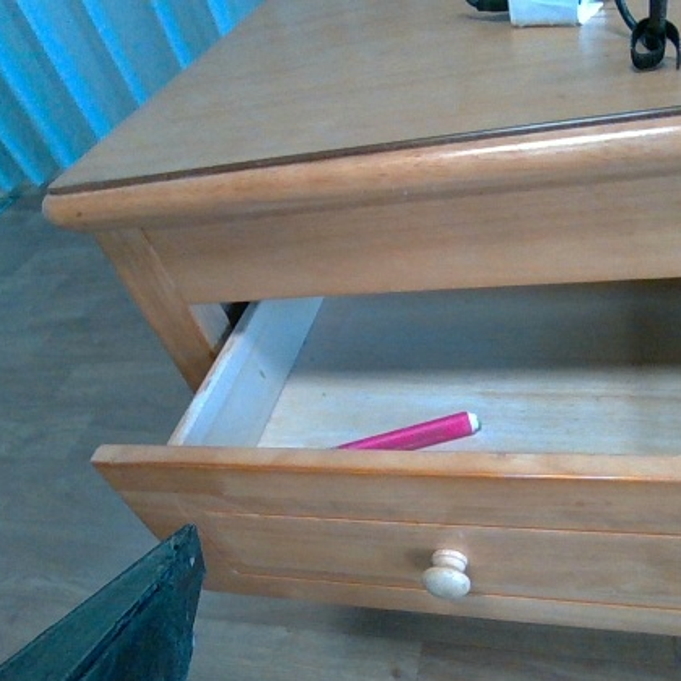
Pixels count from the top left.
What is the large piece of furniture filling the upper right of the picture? It is a wooden table or desk.
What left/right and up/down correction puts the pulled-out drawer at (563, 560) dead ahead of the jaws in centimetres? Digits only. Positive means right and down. [7.0, 15.5]
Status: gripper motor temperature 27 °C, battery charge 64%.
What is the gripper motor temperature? The gripper motor temperature is 27 °C.
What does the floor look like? It is a greyish floor that looks like wood planks.
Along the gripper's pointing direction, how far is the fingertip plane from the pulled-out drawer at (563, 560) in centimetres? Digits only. 15.5
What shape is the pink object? It is long, thin and roughly cylindrical.
